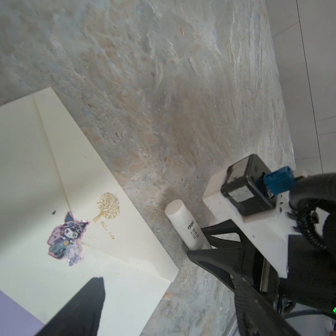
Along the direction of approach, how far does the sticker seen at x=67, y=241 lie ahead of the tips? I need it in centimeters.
Roughly 5.7 centimeters ahead of the tips.
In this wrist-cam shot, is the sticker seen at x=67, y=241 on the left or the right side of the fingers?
My answer: left.
